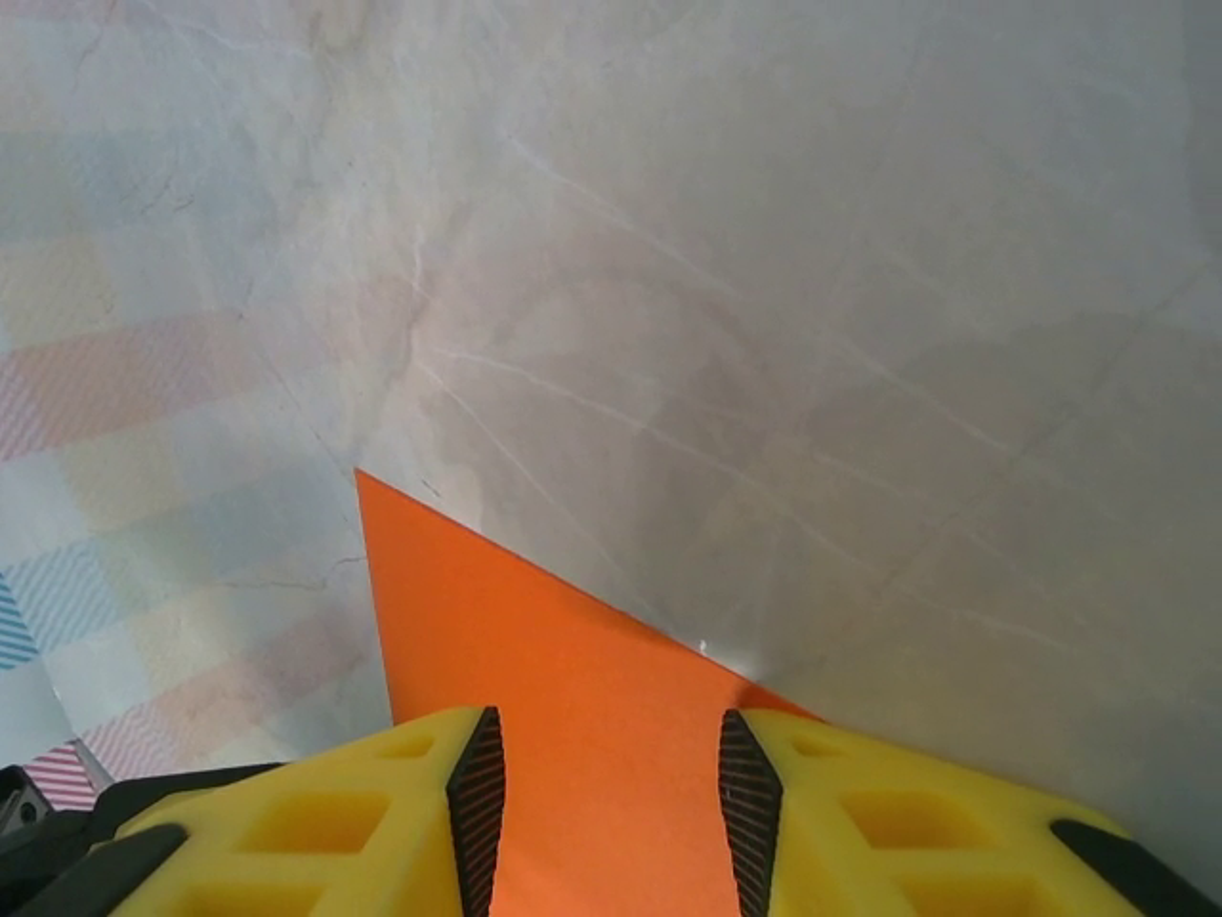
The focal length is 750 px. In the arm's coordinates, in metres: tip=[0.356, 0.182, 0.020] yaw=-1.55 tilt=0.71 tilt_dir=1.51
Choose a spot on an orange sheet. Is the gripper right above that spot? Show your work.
Orange sheet: at (613, 711)
Going straight down, the gripper lands at: (666, 698)
Gap right in the image ≈ -0.009 m
Gap up in the image ≈ -0.008 m
Image right, in the arm's axes = (cos(yaw), sin(yaw)) = (cos(-1.55), sin(-1.55)) = (0.021, -1.000)
Image up, in the arm's axes = (-sin(yaw), cos(yaw)) = (1.000, 0.021)
Move = gap right × image right + gap up × image up = -0.009 × (0.021, -1.000) + (-0.008) × (1.000, 0.021) = (-0.008, 0.009) m
Target = tip + move = (0.356, 0.182) + (-0.008, 0.009) = (0.348, 0.191) m
Distance to move = √((-0.008)² + 0.009²) = 0.012 m
Lined up (within 0.02 m)? 0.012 < 0.02, so yes
